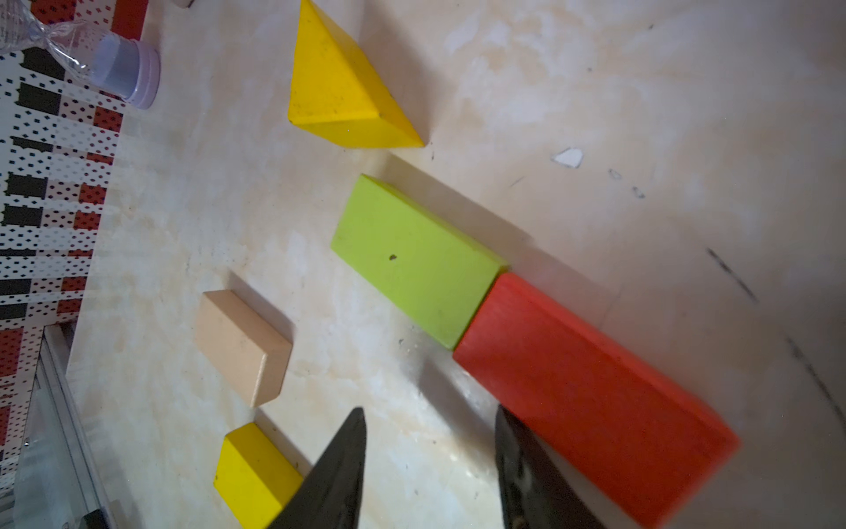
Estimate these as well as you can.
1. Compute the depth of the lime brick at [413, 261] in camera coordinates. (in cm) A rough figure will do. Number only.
10
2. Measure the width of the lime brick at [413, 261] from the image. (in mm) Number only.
31
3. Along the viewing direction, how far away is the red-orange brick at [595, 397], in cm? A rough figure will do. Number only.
7
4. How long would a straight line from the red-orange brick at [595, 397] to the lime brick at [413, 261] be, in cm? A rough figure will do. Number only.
6
